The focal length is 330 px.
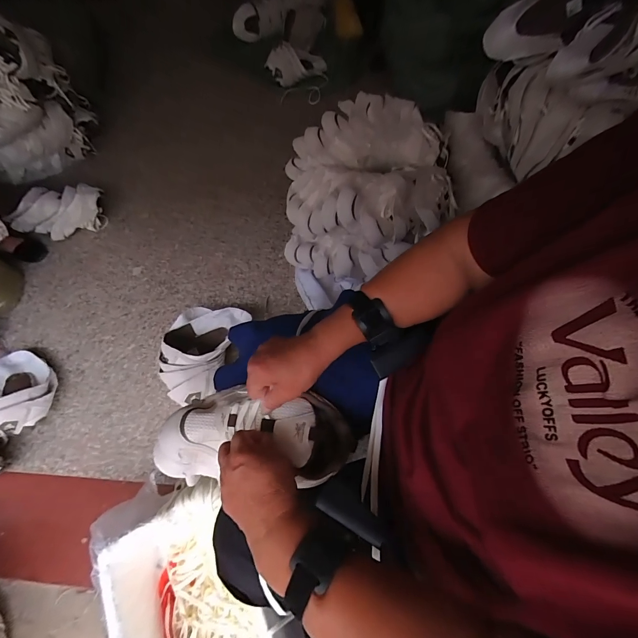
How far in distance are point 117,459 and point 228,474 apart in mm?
684

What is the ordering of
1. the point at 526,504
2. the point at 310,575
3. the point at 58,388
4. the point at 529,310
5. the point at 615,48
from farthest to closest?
the point at 58,388 → the point at 615,48 → the point at 310,575 → the point at 529,310 → the point at 526,504

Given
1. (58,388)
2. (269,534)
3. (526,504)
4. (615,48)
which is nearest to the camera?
(526,504)

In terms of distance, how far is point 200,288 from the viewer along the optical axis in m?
1.051

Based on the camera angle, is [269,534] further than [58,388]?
No

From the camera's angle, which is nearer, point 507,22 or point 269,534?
point 269,534

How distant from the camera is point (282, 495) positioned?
12.31 inches

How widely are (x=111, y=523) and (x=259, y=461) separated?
52.7 cm

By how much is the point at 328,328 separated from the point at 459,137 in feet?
2.520

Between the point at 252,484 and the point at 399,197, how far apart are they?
0.682m

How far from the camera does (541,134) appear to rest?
0.705 metres

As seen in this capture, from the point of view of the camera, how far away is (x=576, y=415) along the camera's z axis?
0.205 m

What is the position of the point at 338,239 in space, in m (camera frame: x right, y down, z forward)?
(0.055, -0.224, 0.917)

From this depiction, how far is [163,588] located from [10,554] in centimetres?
39.9

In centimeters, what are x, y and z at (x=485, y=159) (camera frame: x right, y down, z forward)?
(42.4, -40.8, 83.2)

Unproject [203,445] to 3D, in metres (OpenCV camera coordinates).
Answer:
(-0.148, 0.163, 0.418)

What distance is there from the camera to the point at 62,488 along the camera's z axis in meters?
0.814

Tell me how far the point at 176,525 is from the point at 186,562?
0.092 meters

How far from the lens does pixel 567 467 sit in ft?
0.648

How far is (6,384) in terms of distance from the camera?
0.906 m

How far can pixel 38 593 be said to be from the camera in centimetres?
73.2

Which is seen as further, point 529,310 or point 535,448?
point 529,310

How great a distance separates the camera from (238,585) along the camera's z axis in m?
0.398
